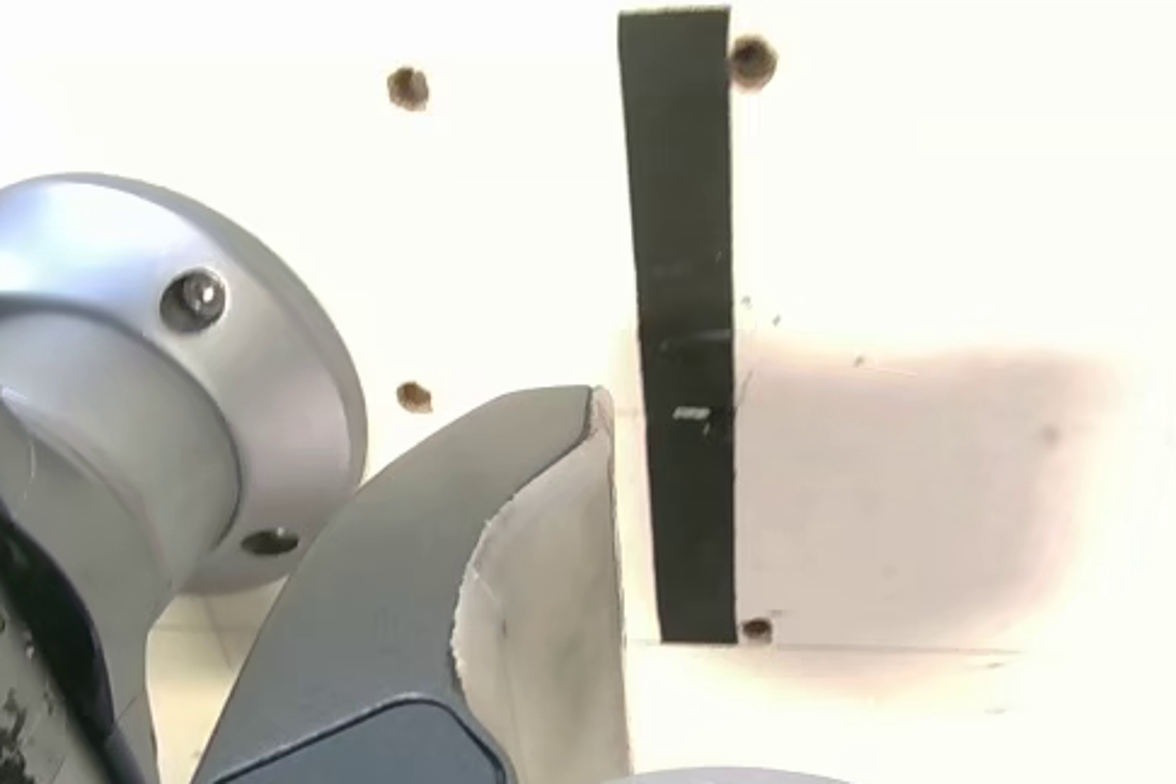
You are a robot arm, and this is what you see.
depth at the thin black strip at (669, 49)	17 centimetres
the thin black strip at (669, 49) grasp width	2 centimetres
